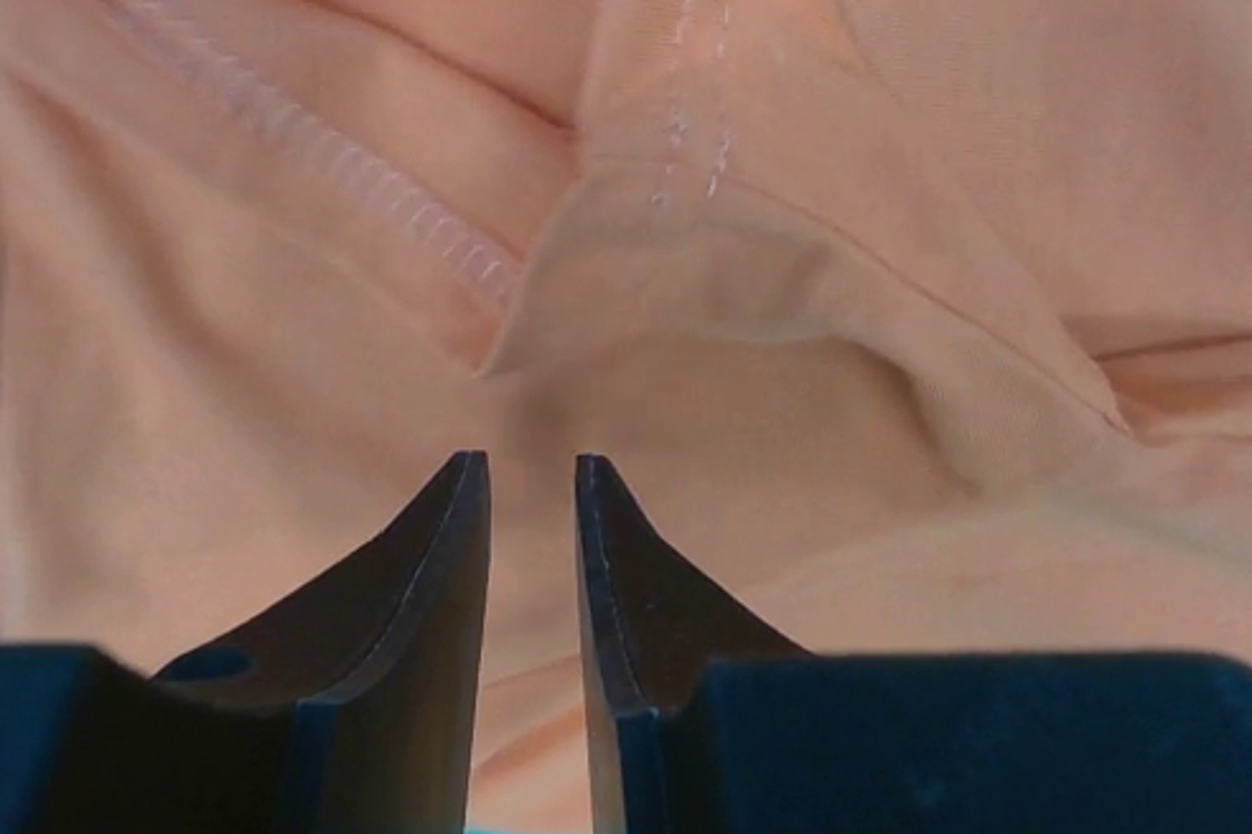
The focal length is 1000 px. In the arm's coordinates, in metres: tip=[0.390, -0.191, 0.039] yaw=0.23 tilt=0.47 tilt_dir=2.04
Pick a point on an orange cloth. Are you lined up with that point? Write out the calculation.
Orange cloth: pixel (846, 128)
Spot straight below the gripper: (547, 416)
Offset right in the picture ≈ 0.042 m
Offset up in the picture ≈ 0.052 m
Picture right, in the arm's axes = (cos(yaw), sin(yaw)) = (cos(0.23), sin(0.23)) = (0.974, 0.228)
Picture up, in the arm's axes = (-sin(yaw), cos(yaw)) = (-0.228, 0.974)
Move = offset right × picture right + offset up × picture up = 0.042 × (0.974, 0.228) + 0.052 × (-0.228, 0.974) = (0.029, 0.060) m
Goal = tip + move = (0.390, -0.191) + (0.029, 0.060) = (0.419, -0.131) m
Distance to move = √(0.029² + 0.060²) = 0.067 m
Lined up (within 0.02 m)? 0.067 ≥ 0.02, so no
